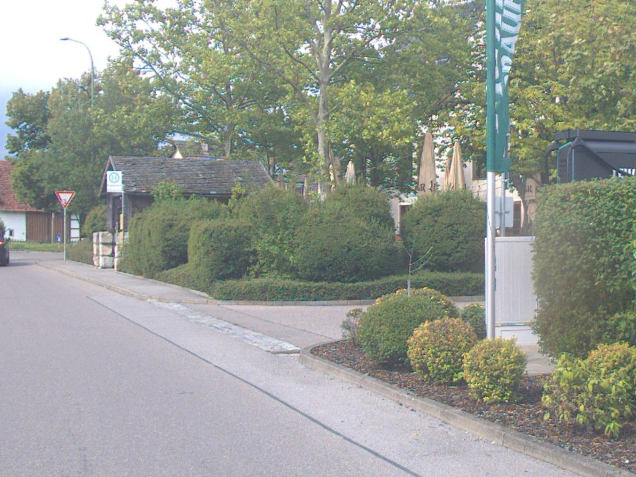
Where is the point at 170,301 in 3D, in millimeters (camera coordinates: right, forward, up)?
(-3213, 22447, -1315)

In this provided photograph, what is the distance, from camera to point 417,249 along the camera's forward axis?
2210 cm

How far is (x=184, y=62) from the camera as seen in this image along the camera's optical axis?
135 feet

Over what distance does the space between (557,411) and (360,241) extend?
13.2 metres

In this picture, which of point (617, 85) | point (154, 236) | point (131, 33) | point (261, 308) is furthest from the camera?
point (131, 33)

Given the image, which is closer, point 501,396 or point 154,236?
point 501,396

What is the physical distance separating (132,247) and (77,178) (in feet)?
55.9

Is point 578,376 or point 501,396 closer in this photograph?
point 578,376

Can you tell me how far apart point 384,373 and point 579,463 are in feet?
13.5

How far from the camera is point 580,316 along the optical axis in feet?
27.6

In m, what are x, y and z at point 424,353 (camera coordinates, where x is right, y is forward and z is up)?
(0.98, 9.14, -1.02)

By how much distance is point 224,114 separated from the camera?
41.9 metres

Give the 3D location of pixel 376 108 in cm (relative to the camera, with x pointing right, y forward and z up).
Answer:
(170, 2891, 358)

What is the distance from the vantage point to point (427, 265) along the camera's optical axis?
2238 cm

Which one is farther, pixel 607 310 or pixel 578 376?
pixel 607 310

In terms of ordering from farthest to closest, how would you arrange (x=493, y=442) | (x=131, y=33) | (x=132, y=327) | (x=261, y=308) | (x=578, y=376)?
(x=131, y=33)
(x=261, y=308)
(x=132, y=327)
(x=493, y=442)
(x=578, y=376)

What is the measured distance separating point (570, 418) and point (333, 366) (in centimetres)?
436

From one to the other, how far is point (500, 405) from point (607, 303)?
1.39m

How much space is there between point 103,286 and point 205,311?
32.1 feet

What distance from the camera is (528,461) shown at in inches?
259

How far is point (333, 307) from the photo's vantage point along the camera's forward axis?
65.8 ft

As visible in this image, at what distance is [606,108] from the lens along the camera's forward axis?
50.4 ft

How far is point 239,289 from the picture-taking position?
21.4 meters
